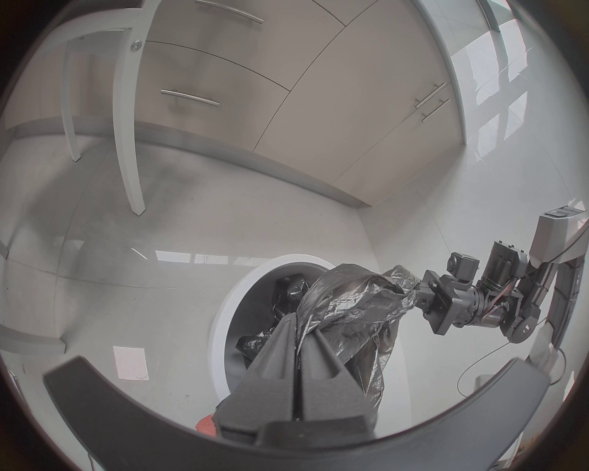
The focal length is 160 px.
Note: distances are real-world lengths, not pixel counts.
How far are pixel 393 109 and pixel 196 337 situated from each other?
838 mm

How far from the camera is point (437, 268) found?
60.8 centimetres

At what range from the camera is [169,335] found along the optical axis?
23.2 centimetres

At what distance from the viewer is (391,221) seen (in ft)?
2.753

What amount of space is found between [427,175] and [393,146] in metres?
0.352

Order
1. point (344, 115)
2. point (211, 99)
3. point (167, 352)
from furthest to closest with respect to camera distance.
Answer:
point (344, 115) > point (211, 99) > point (167, 352)

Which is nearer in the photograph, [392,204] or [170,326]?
[170,326]

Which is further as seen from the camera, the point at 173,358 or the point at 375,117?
the point at 375,117

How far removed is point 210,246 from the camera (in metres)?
0.378

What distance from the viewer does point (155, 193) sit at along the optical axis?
33.8 centimetres

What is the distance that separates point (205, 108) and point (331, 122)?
0.369 meters

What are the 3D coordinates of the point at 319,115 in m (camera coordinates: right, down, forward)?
(0.075, -0.358, 0.400)

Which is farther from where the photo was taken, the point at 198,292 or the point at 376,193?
the point at 376,193

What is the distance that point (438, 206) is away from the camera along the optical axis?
629 mm

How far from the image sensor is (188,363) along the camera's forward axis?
22.5 cm

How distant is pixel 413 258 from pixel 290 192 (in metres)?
0.719

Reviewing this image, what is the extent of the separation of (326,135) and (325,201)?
402mm

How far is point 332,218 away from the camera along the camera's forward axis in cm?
79.9

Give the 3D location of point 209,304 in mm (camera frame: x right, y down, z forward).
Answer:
(-191, 155, 315)

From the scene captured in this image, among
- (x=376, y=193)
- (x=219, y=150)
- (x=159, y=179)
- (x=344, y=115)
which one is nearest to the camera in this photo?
(x=159, y=179)

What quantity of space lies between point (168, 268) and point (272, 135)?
0.461 meters

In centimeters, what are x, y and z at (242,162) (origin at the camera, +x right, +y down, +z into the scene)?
(-20.4, -28.3, 57.1)

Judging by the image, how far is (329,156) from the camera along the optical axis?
55.6cm
